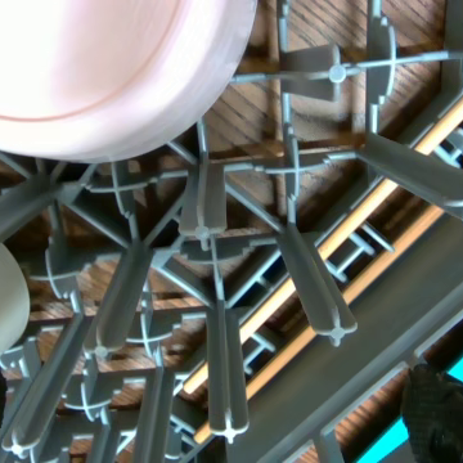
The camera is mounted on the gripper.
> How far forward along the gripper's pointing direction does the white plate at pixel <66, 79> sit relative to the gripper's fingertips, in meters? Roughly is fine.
0.04 m.
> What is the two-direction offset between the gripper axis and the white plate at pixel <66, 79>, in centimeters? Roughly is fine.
Left by 3 cm; up by 6 cm.
